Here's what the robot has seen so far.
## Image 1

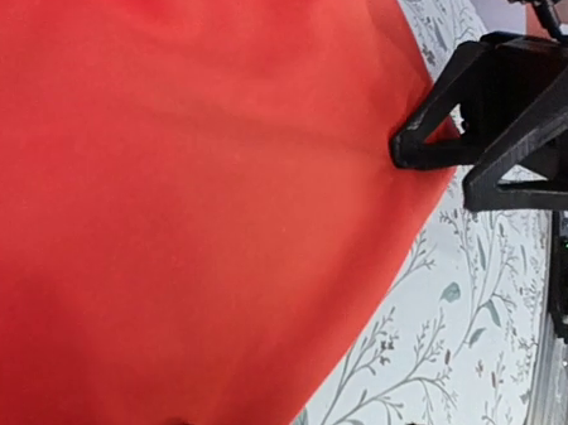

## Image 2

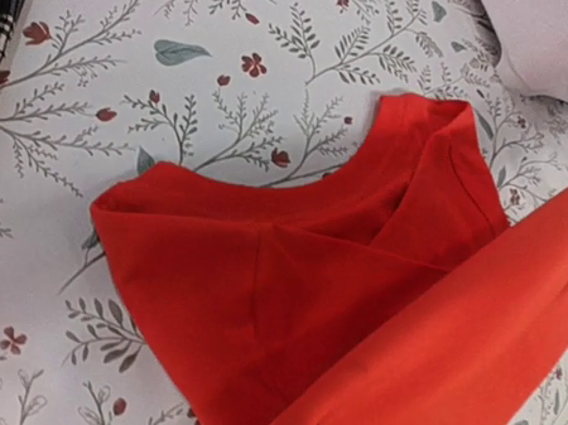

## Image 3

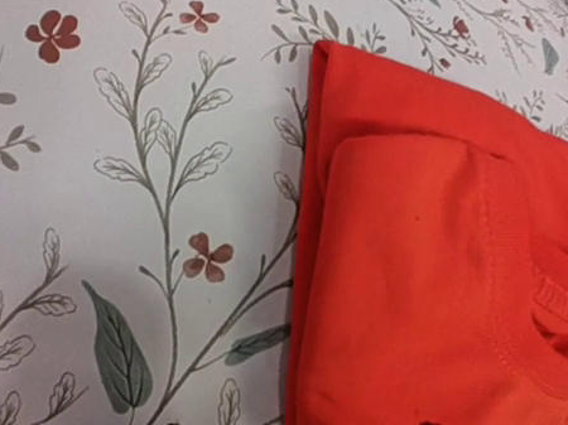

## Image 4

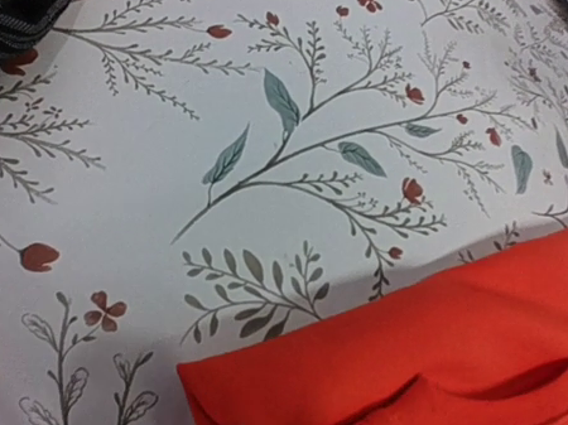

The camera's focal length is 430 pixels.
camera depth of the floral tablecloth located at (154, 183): 13.6 centimeters
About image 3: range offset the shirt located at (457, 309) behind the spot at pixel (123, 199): 2.7 centimeters
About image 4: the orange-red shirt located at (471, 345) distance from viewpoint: 13.6 centimeters
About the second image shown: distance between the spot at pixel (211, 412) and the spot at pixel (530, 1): 40.4 centimeters
